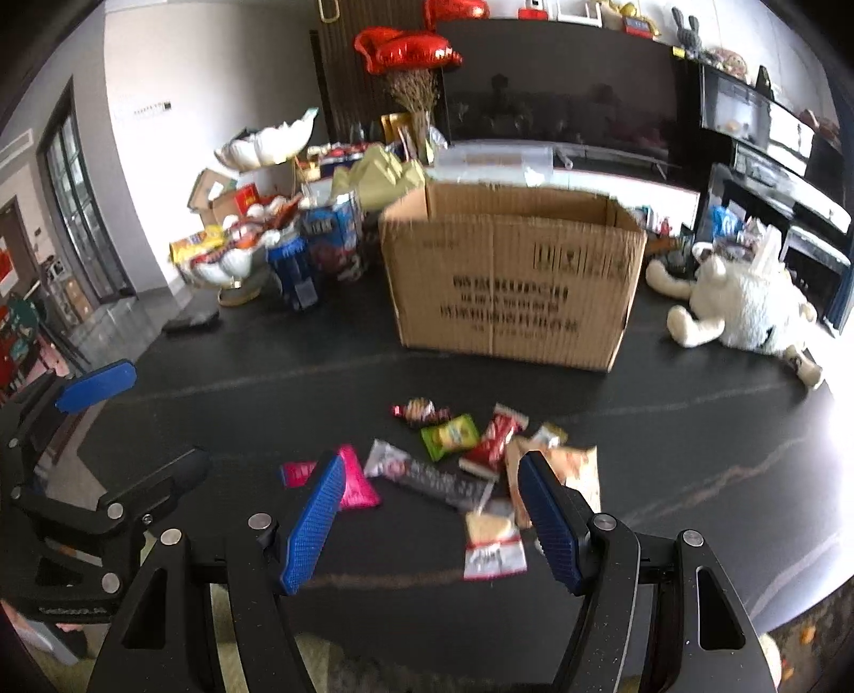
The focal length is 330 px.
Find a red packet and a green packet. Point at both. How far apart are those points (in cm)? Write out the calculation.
Red packet: at (493, 439), depth ~ 26.1 cm
Green packet: at (451, 434), depth ~ 27.8 cm
Gap across the image ~ 3.4 cm
Depth gap = 27.8 - 26.1 = 1.7 cm
Total distance = sqrt(gap across the image**2 + depth gap**2) = sqrt(3.4**2 + 1.7**2) = 3.8 cm
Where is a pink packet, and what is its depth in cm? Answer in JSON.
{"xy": [355, 482], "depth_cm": 25.0}
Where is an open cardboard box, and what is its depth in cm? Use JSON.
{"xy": [512, 282], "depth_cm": 27.6}
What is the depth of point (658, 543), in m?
0.066
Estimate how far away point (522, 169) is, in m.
0.463
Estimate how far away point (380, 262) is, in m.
0.488
